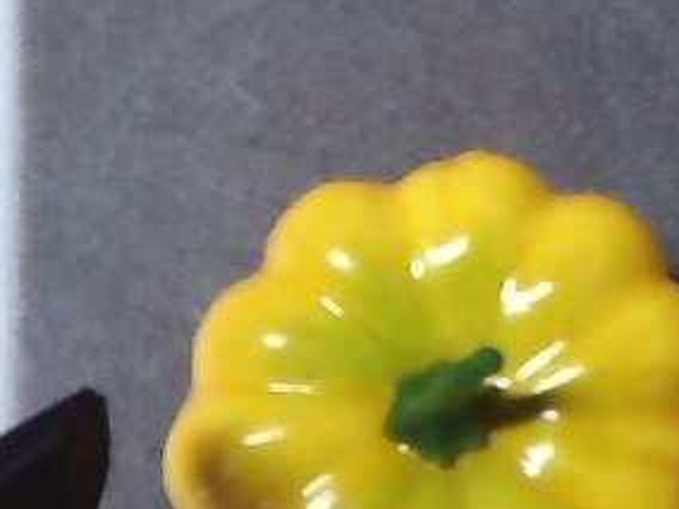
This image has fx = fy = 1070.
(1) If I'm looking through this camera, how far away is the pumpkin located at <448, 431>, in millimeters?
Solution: approximately 134 mm
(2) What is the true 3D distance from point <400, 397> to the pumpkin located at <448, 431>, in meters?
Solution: approximately 0.007 m
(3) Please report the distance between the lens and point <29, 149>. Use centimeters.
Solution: approximately 21.5 cm
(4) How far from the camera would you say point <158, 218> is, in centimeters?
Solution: approximately 20.8 cm
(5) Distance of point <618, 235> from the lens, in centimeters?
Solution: approximately 14.4 cm
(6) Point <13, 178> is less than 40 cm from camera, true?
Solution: yes
